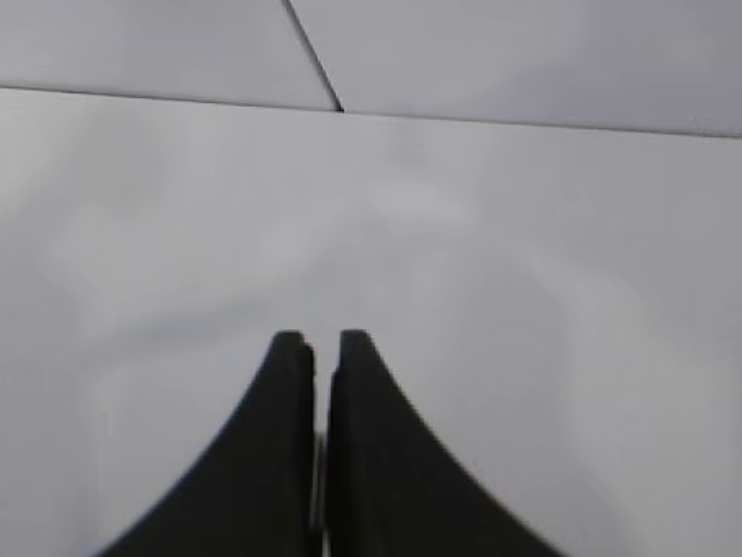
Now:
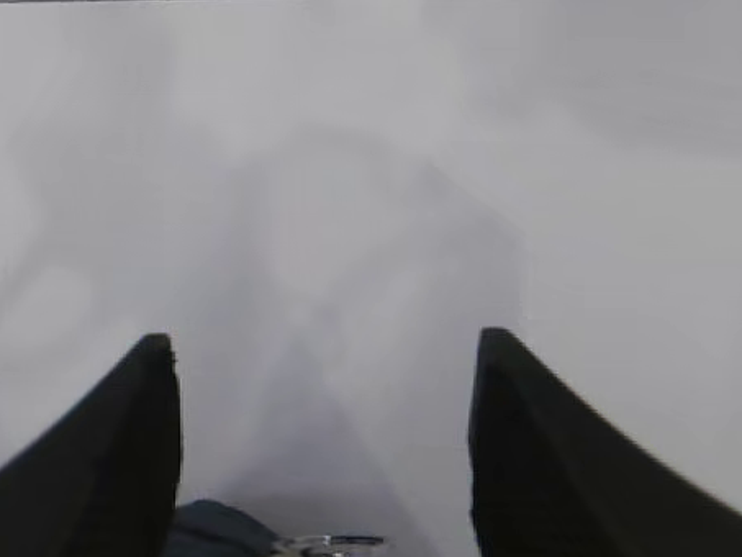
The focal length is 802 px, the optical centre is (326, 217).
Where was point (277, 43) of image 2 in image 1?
[295, 153]
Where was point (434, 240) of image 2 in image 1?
[450, 364]
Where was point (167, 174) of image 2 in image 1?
[171, 274]
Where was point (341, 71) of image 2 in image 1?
[359, 186]
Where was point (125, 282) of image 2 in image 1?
[115, 385]
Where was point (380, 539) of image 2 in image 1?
out of view
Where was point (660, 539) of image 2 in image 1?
on the gripper
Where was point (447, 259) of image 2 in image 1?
[464, 386]
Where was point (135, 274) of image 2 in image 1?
[126, 377]
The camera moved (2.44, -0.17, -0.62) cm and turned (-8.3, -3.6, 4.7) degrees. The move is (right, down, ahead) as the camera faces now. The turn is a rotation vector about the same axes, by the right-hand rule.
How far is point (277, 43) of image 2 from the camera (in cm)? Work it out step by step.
Same point in image 1: (295, 153)
Lens distortion: small
Without the rotation = (295, 153) rotated by (8.3, 3.6, -4.7) degrees = (335, 35)
Shift in x = 335 - 277 = 58 px
Pixels from centre = 335 - 326 = 9 px
Depth = (focal length * move right - pixels from centre * move ahead) / shift = (802 * 2.44 - 9 * (-0.62)) / 58 = (1956.88 - (-5.58)) / 58 = 1962.46 / 58 = 33.8 cm
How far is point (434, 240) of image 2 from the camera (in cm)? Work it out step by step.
Same point in image 1: (450, 364)
Lens distortion: small
Without the rotation = (450, 364) rotated by (8.3, 3.6, -4.7) degrees = (507, 235)
Shift in x = 507 - 434 = 73 px
Pixels from centre = 507 - 326 = 181 px
Depth = (focal length * move right - pixels from centre * move ahead) / shift = (802 * 2.44 - 181 * (-0.62)) / 73 = (1956.88 - (-112.22)) / 73 = 2069.1 / 73 = 28.3 cm
